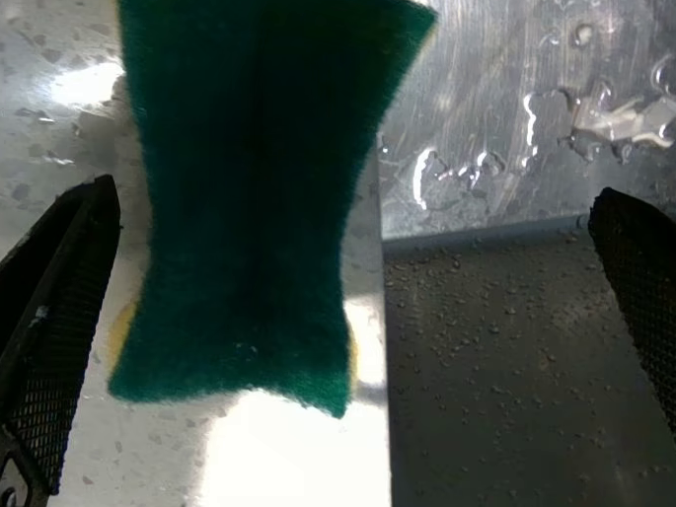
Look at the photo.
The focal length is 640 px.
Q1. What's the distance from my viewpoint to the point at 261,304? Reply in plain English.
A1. The z-distance from the camera to the point at 261,304 is 0.138 m.

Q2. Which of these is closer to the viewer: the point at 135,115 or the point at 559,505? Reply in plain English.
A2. In this photo, of the point at 135,115 and the point at 559,505, the one closer to the camera is the point at 135,115.

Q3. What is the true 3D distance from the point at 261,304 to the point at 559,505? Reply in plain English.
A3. The point at 261,304 and the point at 559,505 sit about 0.171 m from each other.

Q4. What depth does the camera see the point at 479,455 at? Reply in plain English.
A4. The distance from the camera to the point at 479,455 is 0.273 m.

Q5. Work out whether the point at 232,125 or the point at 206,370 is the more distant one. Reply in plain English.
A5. Of the point at 232,125 and the point at 206,370, the one sitting further away is the point at 206,370.

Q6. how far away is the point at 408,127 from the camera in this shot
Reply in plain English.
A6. Measured from the camera, the point at 408,127 is 0.352 m away.

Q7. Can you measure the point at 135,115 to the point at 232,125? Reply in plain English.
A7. As the crow flies, the point at 135,115 to the point at 232,125 is 0.018 m.

